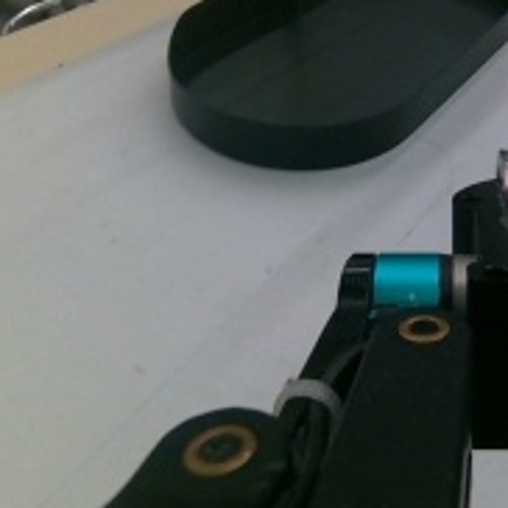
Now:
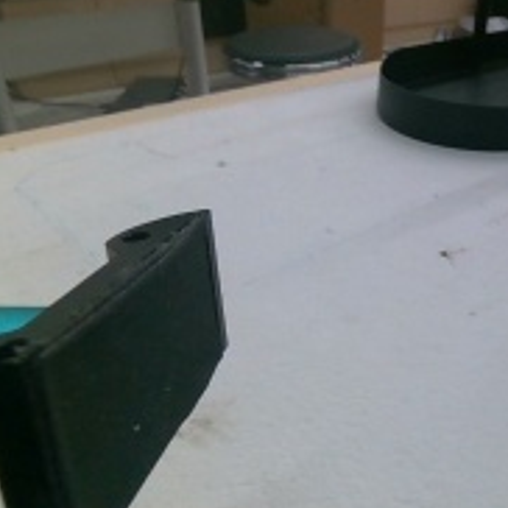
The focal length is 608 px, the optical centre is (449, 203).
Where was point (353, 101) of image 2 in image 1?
[139, 88]
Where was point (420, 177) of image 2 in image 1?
[244, 236]
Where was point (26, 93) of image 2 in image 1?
out of view
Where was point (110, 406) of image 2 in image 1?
on the gripper
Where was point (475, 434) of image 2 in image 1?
out of view
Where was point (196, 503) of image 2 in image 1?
out of view
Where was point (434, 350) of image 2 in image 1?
out of view
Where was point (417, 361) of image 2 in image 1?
out of view
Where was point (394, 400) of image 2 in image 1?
out of view
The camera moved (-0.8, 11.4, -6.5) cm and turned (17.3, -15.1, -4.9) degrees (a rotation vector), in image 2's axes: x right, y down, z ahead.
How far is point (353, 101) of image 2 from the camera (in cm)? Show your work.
In image 1: (139, 88)
Lens distortion: small
With the camera's turn undone = (139, 88) rotated by (-17.3, 15.1, 4.9) degrees = (326, 259)
Disparity in y = 259 - 101 = 158 px
Pixels from centre = 259 - 203 = 56 px
Depth = (focal length · move down - pixels from centre · move ahead) / disparity = (608 · 11.4 - 56 · (-6.5)) / 158 = (6931.2 - (-364)) / 158 = 7295.2 / 158 = 46.2 cm
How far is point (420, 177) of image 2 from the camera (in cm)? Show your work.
In image 1: (244, 236)
Lens distortion: small
With the camera's turn undone = (244, 236) rotated by (-17.3, 15.1, 4.9) degrees = (396, 411)
Disparity in y = 411 - 177 = 234 px
Pixels from centre = 411 - 203 = 208 px
Depth = (focal length · move down - pixels from centre · move ahead) / disparity = (608 · 11.4 - 208 · (-6.5)) / 234 = (6931.2 - (-1352)) / 234 = 8283.2 / 234 = 35.4 cm
